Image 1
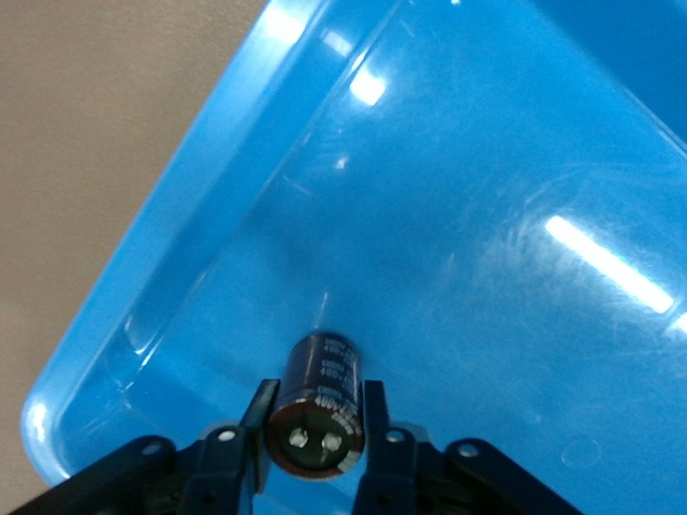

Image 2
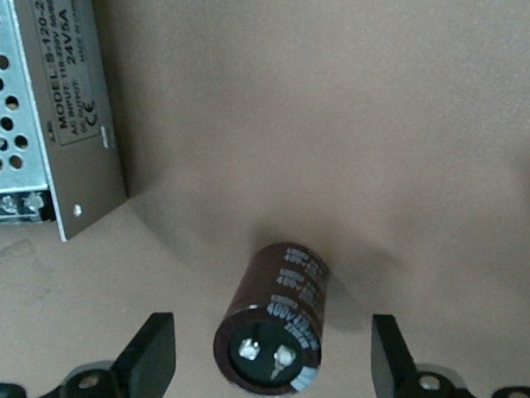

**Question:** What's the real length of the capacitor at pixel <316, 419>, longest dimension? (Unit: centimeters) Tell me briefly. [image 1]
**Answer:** Around 5.1 centimeters, longest side.

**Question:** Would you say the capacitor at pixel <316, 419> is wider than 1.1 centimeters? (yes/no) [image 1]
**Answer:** Yes.

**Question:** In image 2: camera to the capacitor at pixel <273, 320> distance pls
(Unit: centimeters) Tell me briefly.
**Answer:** Estimated at 12.0 centimeters.

